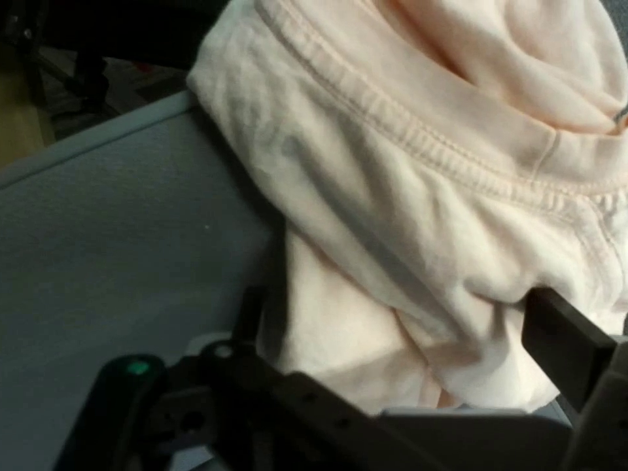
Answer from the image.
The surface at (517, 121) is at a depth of 13.7 cm.
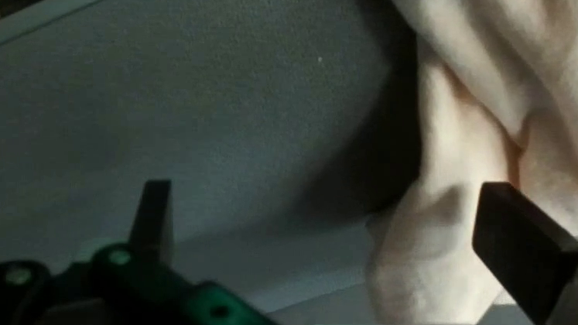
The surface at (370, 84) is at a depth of 18.1 cm.
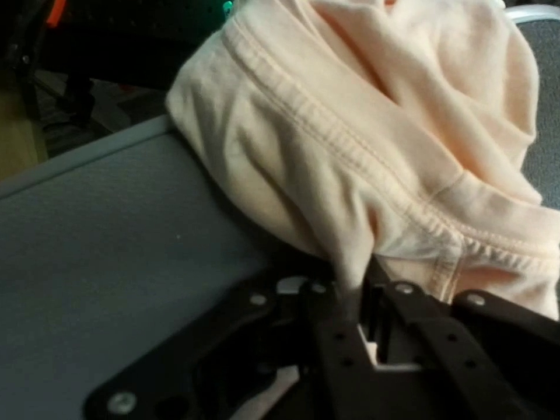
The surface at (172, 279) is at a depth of 17.6 cm.
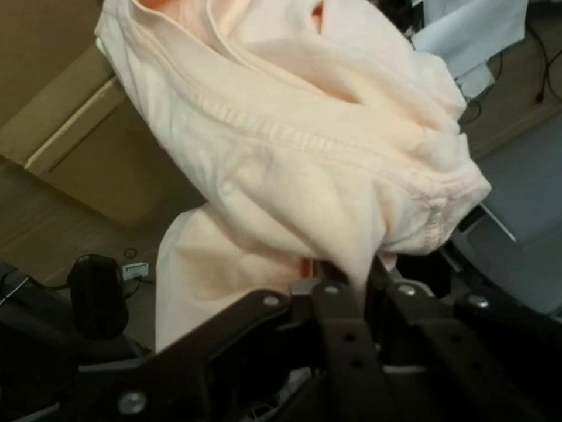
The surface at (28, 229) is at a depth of 86.7 cm.
